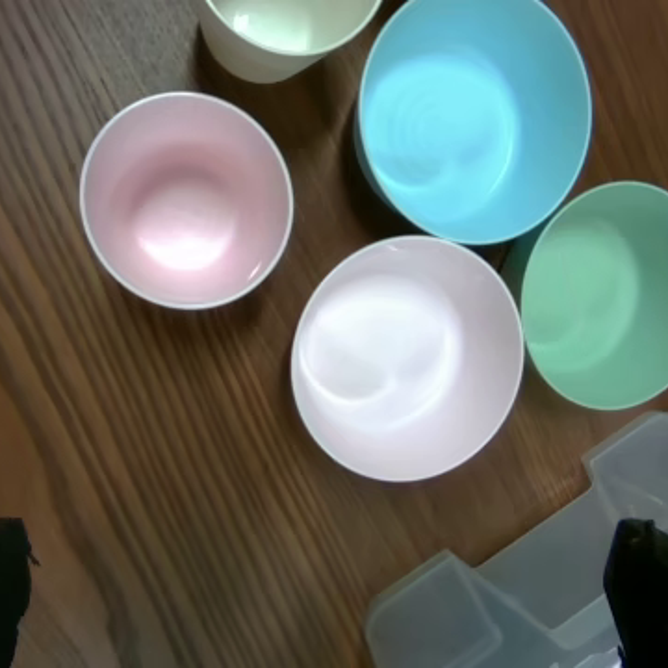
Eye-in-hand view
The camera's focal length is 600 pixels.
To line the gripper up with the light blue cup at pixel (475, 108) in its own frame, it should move 8.3 centimetres to the right and 4.0 centimetres up.
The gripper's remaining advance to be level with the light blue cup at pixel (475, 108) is 27.4 centimetres.
